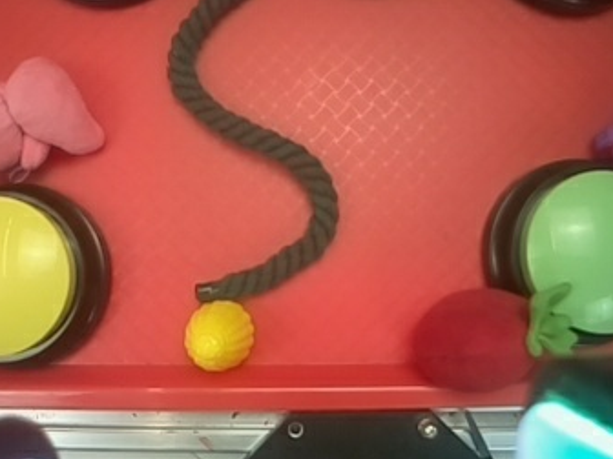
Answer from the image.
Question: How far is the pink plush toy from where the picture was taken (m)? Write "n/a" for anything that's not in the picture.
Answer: 0.25 metres.

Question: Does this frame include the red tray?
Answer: Yep.

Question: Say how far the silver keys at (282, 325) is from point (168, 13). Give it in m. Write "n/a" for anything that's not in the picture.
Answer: n/a

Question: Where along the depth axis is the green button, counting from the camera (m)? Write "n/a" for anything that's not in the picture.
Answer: 0.25 metres.

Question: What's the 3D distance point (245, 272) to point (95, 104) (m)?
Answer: 0.11 metres.

